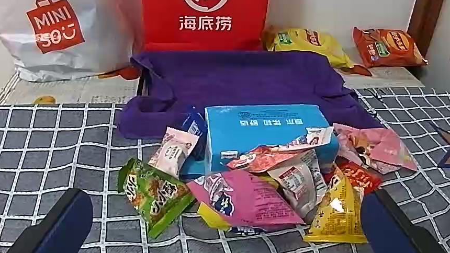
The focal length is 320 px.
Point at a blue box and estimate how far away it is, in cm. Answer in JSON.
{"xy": [239, 129], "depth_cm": 37.4}
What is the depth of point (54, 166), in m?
0.366
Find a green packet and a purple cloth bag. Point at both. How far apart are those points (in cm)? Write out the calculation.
Green packet: pixel (155, 193), depth ≈ 31.3 cm
Purple cloth bag: pixel (202, 79), depth ≈ 57.1 cm
Difference in the image plane ≈ 13.4 cm
Depth difference = 57.1 - 31.3 = 25.8 cm
Distance = sqrt(difference in the image plane^2 + depth difference^2) = sqrt(13.4^2 + 25.8^2) = 29.1 cm
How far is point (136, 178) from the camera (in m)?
0.310
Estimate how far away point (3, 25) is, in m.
0.470
